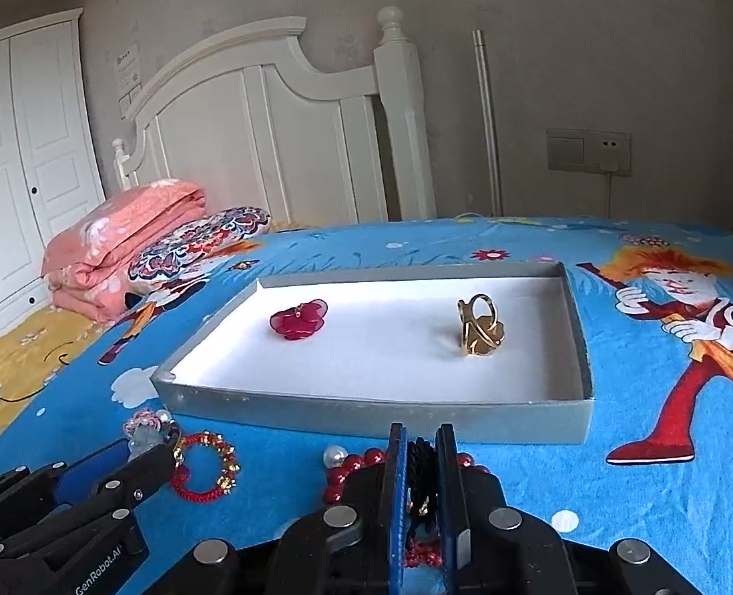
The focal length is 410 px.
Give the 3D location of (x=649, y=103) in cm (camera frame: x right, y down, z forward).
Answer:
(52.3, -39.6, 59.0)

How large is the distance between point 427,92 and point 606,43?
16.06 inches

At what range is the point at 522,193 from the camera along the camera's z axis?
82.8cm

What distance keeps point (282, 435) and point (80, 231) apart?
1215 mm

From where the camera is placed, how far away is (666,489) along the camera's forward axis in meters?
0.14

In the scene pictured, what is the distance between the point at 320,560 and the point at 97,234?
4.149 feet

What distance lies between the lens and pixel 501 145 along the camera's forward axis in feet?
2.66

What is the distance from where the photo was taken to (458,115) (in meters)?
0.83

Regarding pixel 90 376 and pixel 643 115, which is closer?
pixel 90 376

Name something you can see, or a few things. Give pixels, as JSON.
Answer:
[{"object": "black cord", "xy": [420, 474]}, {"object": "red cord bracelet", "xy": [207, 471]}]

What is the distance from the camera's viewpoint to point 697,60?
1.604 ft

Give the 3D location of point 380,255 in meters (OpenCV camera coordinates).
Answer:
(0.016, -0.050, 0.496)

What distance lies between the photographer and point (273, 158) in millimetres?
1112

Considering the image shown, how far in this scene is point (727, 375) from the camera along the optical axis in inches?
7.64

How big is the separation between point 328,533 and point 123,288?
122.0 cm

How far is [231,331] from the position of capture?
0.37 meters

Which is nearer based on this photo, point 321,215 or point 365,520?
point 365,520

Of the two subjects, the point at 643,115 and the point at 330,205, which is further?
the point at 330,205
